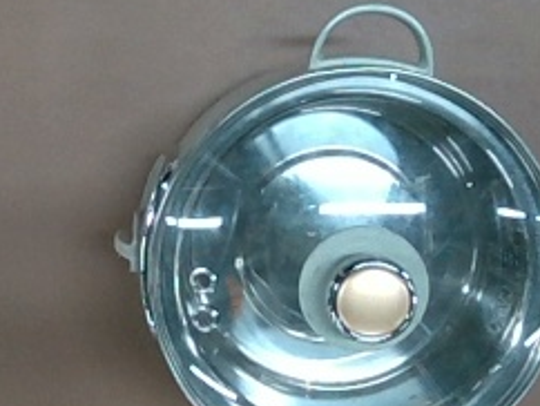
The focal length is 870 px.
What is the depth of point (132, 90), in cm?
61.7
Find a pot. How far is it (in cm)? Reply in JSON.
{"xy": [349, 255], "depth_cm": 45.4}
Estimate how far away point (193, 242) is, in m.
0.521
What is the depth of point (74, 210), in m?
0.629
